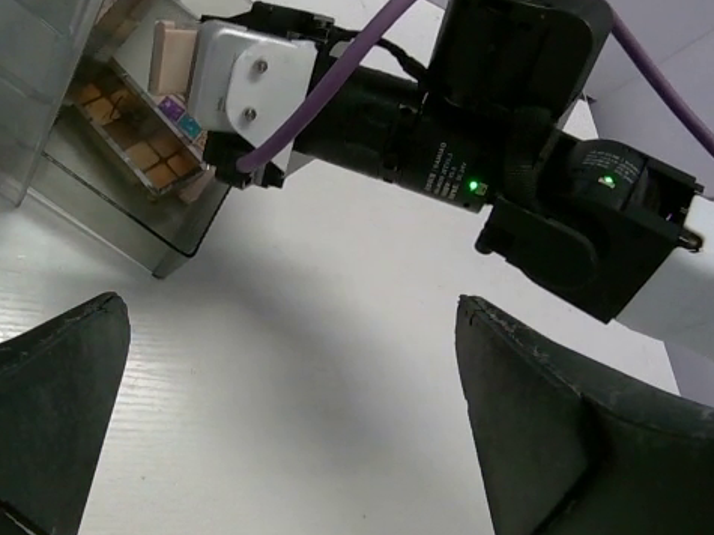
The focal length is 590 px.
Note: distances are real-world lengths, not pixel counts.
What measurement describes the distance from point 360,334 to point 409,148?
0.742ft

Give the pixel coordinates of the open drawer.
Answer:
(148, 229)

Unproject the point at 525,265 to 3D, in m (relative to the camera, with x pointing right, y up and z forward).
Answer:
(0.079, 0.001, 0.284)

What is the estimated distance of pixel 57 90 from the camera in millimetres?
262

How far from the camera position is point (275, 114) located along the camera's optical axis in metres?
0.247

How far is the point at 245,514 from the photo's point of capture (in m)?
0.383

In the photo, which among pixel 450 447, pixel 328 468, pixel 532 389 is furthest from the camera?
pixel 450 447

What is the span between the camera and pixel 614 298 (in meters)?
0.284

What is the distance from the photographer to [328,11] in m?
0.617

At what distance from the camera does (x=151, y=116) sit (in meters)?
0.406

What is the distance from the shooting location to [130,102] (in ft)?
1.320

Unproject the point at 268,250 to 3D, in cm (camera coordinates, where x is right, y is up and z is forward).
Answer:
(-7.1, 1.4, 46.5)

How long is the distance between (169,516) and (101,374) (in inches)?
10.41

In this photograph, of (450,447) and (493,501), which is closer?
(493,501)

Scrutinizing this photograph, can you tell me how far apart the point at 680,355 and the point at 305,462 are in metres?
0.610

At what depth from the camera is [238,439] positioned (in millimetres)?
397

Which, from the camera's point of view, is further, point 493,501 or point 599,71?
point 599,71

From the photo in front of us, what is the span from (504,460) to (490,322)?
0.027m
